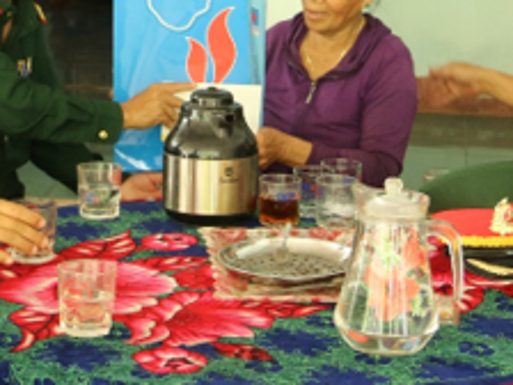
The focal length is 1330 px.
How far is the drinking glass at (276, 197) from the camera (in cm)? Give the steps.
Edges: (280, 173), (280, 226)
Real span ≈ 9.1 cm
Apparent span = 226 − 173 = 53 px
Distance = focal length × real span / apparent span = 1330 × 9.1 / 53 = 228.4 cm
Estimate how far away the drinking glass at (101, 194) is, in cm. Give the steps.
Edges: (99, 161), (99, 220)
Real span ≈ 10.5 cm
Apparent span = 220 − 161 = 59 px
Distance = focal length × real span / apparent span = 1330 × 10.5 / 59 = 236.7 cm
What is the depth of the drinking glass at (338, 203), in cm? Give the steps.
Edges: (335, 173), (335, 228)
Real span ≈ 9.8 cm
Apparent span = 228 − 173 = 55 px
Distance = focal length × real span / apparent span = 1330 × 9.8 / 55 = 237.0 cm
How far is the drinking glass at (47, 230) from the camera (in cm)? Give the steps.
Edges: (36, 197), (32, 264)
Real span ≈ 10.7 cm
Apparent span = √((36 − 32)² + (264 − 197)²) = 67 px
Distance = focal length × real span / apparent span = 1330 × 10.7 / 67 = 212.4 cm
